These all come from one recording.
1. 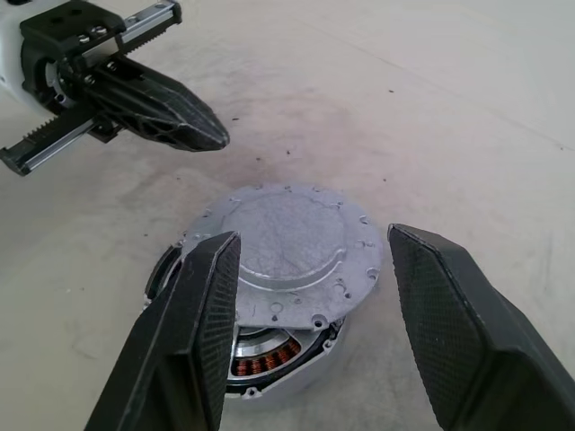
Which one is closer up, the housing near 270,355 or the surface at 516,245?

The housing near 270,355 is nearer the lens.

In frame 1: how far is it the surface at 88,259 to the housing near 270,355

Roughly 133 mm.

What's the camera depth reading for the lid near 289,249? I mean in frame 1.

Depth: 143 mm.

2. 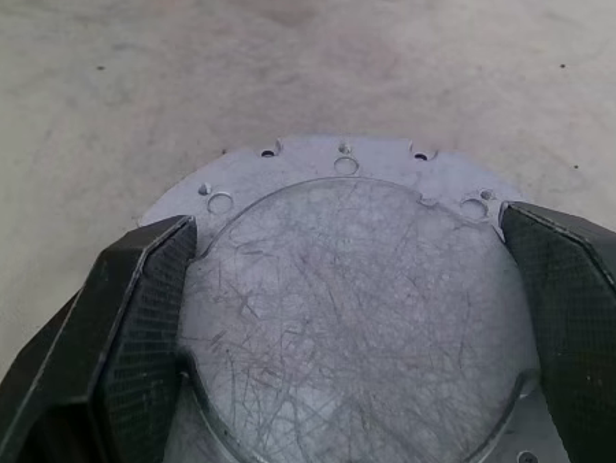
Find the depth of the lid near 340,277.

96 mm from the camera.

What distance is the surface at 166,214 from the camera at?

About 109 mm.

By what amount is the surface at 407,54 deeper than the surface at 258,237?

Depth difference is 77 mm.

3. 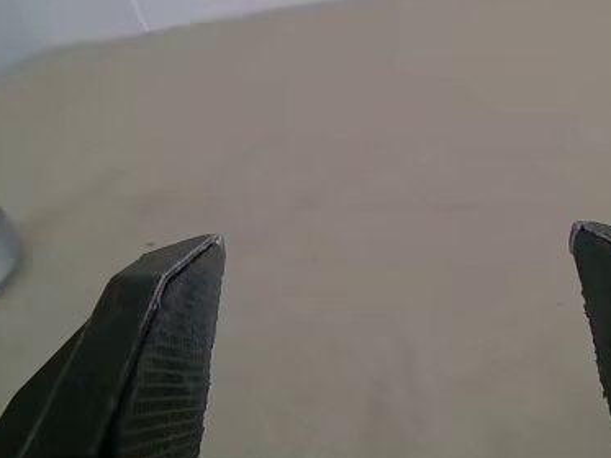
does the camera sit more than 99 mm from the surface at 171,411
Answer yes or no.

No.

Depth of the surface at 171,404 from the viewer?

I'd estimate 77 mm.

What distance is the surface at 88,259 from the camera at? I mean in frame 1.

About 211 mm from the camera.

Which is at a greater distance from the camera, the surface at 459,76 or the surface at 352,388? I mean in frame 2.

That would be the surface at 459,76.

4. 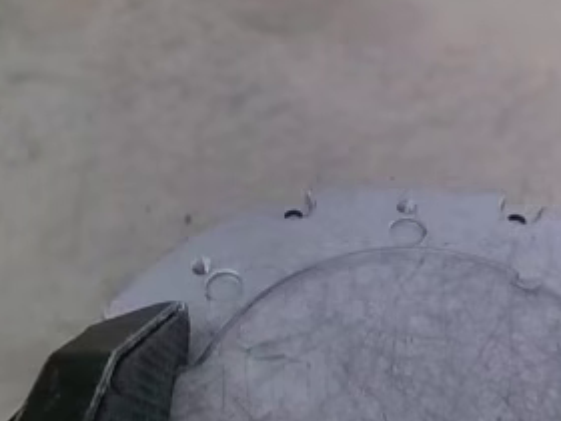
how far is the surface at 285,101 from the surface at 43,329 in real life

approx 73 mm

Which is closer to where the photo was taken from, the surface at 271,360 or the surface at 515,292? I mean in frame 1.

The surface at 271,360, it seems.

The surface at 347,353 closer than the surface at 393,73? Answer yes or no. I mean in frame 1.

Yes.

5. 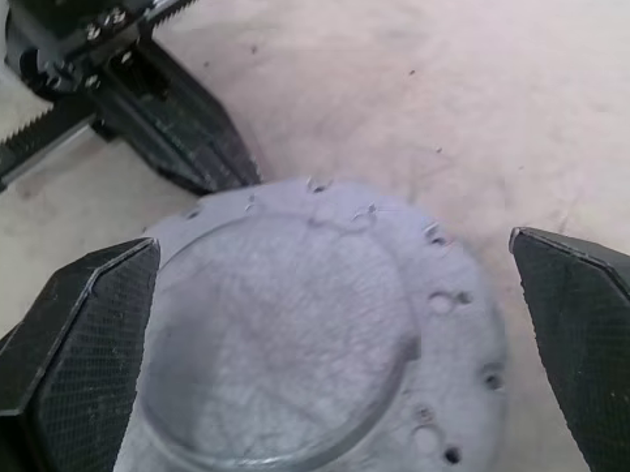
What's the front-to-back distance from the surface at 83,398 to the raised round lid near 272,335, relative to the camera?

Looks like 34 mm.

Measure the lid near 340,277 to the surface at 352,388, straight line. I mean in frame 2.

Somewhere around 20 mm.

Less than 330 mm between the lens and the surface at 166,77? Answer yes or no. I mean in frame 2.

Yes.

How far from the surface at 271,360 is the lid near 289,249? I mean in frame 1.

I get 47 mm.

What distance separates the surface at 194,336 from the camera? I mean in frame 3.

88 mm, roughly.

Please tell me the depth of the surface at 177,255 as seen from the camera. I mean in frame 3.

I'd estimate 88 mm.

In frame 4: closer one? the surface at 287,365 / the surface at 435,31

The surface at 287,365 is closest.

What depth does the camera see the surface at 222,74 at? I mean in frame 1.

It's about 347 mm away.

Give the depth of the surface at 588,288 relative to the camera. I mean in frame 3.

The depth is 97 mm.

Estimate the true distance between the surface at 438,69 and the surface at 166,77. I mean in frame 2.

Roughly 88 mm.

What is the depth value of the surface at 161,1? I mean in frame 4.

Close to 206 mm.

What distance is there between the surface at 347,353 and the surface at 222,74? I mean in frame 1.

Roughly 288 mm in a straight line.

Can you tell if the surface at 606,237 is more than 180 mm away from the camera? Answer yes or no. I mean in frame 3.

No.

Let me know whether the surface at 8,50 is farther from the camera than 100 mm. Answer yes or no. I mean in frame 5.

Yes.

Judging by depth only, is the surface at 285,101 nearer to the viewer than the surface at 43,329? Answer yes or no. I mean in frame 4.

No.

